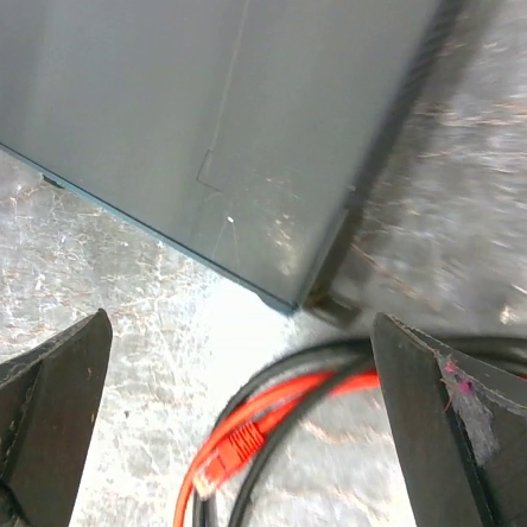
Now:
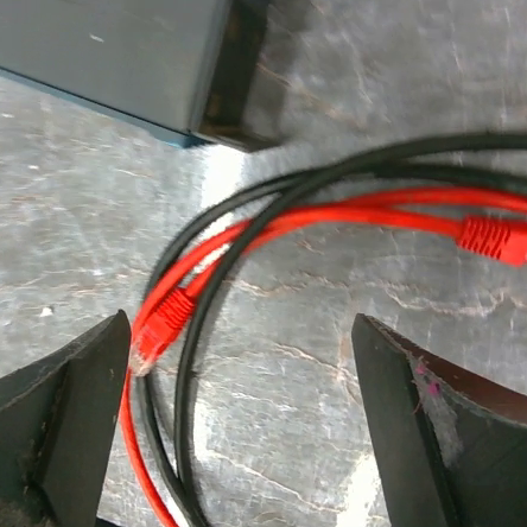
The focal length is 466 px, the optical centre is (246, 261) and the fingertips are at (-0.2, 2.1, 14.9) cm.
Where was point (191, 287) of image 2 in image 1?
[264, 423]
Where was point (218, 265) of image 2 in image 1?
[294, 407]
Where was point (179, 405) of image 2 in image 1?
out of view
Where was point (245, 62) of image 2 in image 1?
[345, 248]
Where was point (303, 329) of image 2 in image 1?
[362, 480]
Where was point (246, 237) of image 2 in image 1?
[325, 389]
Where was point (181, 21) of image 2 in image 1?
[302, 218]
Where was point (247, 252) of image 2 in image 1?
[321, 399]
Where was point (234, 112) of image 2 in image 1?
[327, 282]
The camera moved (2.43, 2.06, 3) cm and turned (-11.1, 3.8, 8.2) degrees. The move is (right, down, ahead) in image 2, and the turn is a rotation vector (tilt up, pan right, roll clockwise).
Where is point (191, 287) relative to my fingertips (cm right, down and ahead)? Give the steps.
Match in image 1: (264, 423)
Lens distortion: small
Corrected for the turn = (264, 423) rotated by (11.1, -3.8, -8.2) degrees = (249, 325)
Disparity in x = 249 − 191 = 58 px
Pixels from centre = 249 − 246 = 3 px
Depth = (focal length × move right − pixels from centre × move ahead) / disparity = (466 × 2.43 − 3 × 3) / 58 = (1132.38 − 9) / 58 = 1123.38 / 58 = 19.4 cm
Right of the camera = (x − centre x) × depth / focal length = (191 − 246) × 19.4 / 466 = -2.3 cm
Down from the camera = (y − centre y) × depth / focal length = (287 − 261) × 19.4 / 466 = 1.1 cm
From the fingertips = (right, down, depth) − fingertips = (-2.3, 1.1, 19.4) − (-0.2, 2.1, 14.9) = (-2.1, -1.0, 4.5) cm
Between the fingers? no
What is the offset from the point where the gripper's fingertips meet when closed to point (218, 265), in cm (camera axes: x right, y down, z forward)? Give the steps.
Match in image 1: (294, 407)
Lens distortion: small
Corrected for the turn = (294, 407) rotated by (11.1, -3.8, -8.2) degrees = (275, 306)
Disparity in x = 275 − 218 = 57 px
Pixels from centre = 275 − 246 = 29 px
Depth = (focal length × move right − pixels from centre × move ahead) / disparity = (466 × 2.43 − 29 × 3) / 57 = (1132.38 − 87) / 57 = 1045.38 / 57 = 18.3 cm
Right of the camera = (x − centre x) × depth / focal length = (218 − 246) × 18.3 / 466 = -1.1 cm
Down from the camera = (y − centre y) × depth / focal length = (265 − 261) × 18.3 / 466 = 0.2 cm
From the fingertips = (right, down, depth) − fingertips = (-1.1, 0.2, 18.3) − (-0.2, 2.1, 14.9) = (-0.9, -1.9, 3.4) cm
Between the fingers? no
